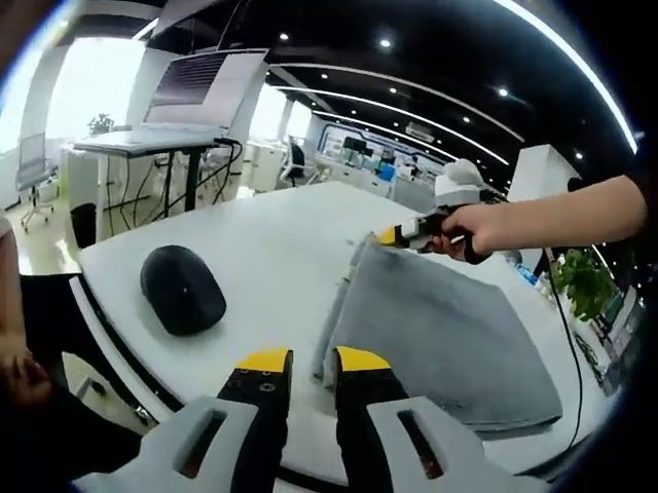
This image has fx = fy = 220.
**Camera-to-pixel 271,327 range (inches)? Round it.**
7 inches

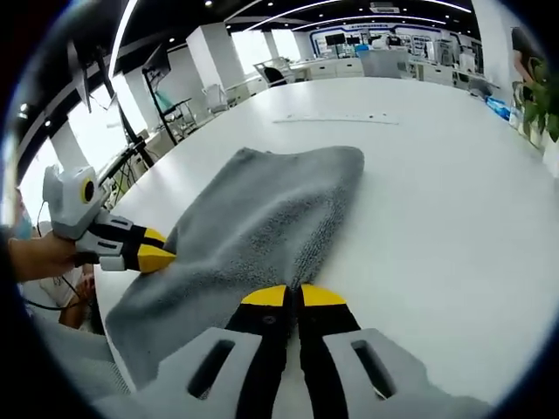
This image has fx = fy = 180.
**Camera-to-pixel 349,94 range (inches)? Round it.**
19 inches

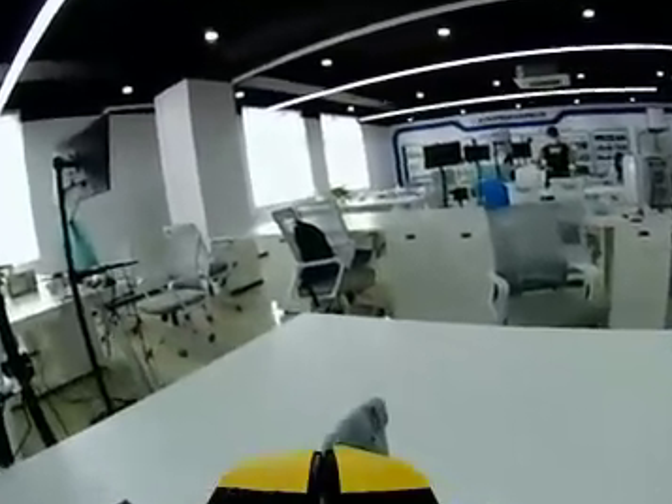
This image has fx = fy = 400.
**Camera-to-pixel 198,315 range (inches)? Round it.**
152 inches

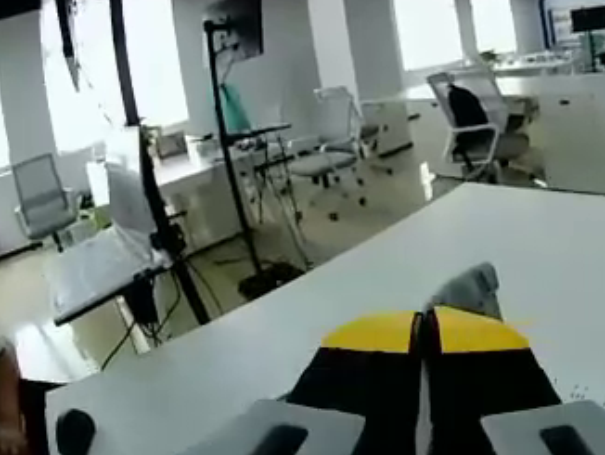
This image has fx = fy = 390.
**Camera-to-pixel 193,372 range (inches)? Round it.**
24 inches

